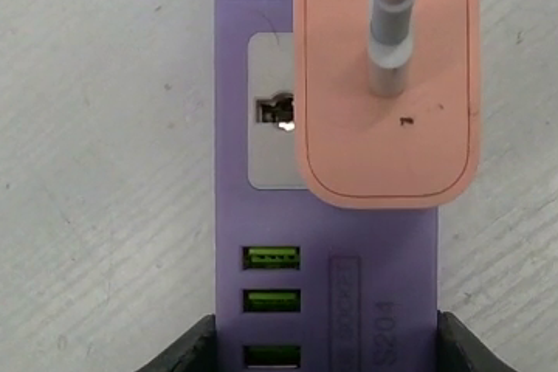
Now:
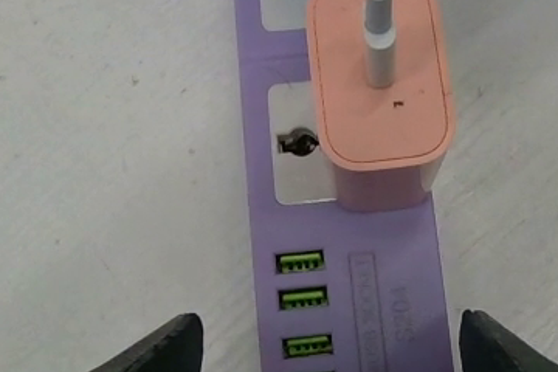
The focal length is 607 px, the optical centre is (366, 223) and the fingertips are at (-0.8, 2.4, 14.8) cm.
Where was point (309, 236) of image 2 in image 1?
[285, 229]
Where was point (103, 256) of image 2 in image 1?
[61, 206]
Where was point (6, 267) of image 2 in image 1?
out of view
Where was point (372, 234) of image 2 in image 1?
[361, 236]
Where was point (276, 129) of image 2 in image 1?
[255, 92]
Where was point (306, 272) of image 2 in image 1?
[278, 270]
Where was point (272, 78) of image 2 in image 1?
[255, 23]
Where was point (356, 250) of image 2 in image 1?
[339, 253]
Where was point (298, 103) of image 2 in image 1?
[286, 59]
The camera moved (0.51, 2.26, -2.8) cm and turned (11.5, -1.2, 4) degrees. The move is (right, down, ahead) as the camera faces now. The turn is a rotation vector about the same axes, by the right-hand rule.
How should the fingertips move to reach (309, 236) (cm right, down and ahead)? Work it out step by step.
Match in image 1: (285, 229)
Lens distortion: small
Without the rotation = (285, 229) rotated by (-11.5, 1.2, -4) degrees = (301, 358)
Parallax in y = 358 - 236 = 122 px
Pixels from centre = 358 - 223 = 135 px
Depth = (focal length · move down - pixels from centre · move ahead) / parallax = (607 · 2.26 - 135 · (-2.8)) / 122 = (1371.82 - (-378)) / 122 = 1749.82 / 122 = 14.3 cm
Right of the camera = (x - centre x) · depth / focal length = (309 - 366) · 14.3 / 607 = -1.3 cm
Down from the camera = (y - centre y) · depth / focal length = (236 - 223) · 14.3 / 607 = 0.3 cm
Offset = (right, down, depth) - fingertips = (-1.3, 0.3, 14.3) - (-0.8, 2.4, 14.8) = (-0.5, -2.1, -0.5) cm
Between the fingers? no
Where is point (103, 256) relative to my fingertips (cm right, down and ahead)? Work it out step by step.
Match in image 1: (61, 206)
Lens distortion: small
Without the rotation = (61, 206) rotated by (-11.5, 1.2, -4) degrees = (75, 350)
Parallax in y = 350 - 256 = 94 px
Pixels from centre = 350 - 223 = 127 px
Depth = (focal length · move down - pixels from centre · move ahead) / parallax = (607 · 2.26 - 127 · (-2.8)) / 94 = (1371.82 - (-355.6)) / 94 = 1727.42 / 94 = 18.4 cm
Right of the camera = (x - centre x) · depth / focal length = (103 - 366) · 18.4 / 607 = -8.0 cm
Down from the camera = (y - centre y) · depth / focal length = (256 - 223) · 18.4 / 607 = 1.0 cm
Offset = (right, down, depth) - fingertips = (-8.0, 1.0, 18.4) - (-0.8, 2.4, 14.8) = (-7.2, -1.4, 3.6) cm
Between the fingers? no
